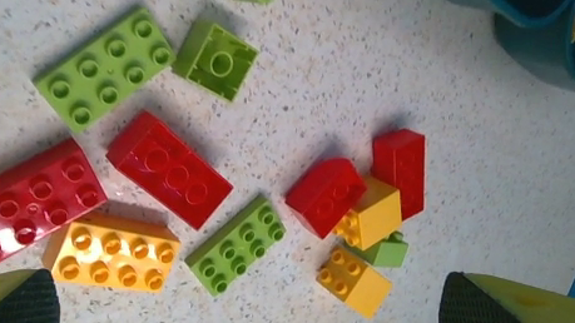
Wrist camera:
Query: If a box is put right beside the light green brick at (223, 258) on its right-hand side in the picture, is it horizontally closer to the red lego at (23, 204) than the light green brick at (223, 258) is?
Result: no
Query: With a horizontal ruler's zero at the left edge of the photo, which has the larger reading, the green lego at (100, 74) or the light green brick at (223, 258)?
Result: the light green brick
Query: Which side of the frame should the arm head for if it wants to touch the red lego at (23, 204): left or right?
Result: left
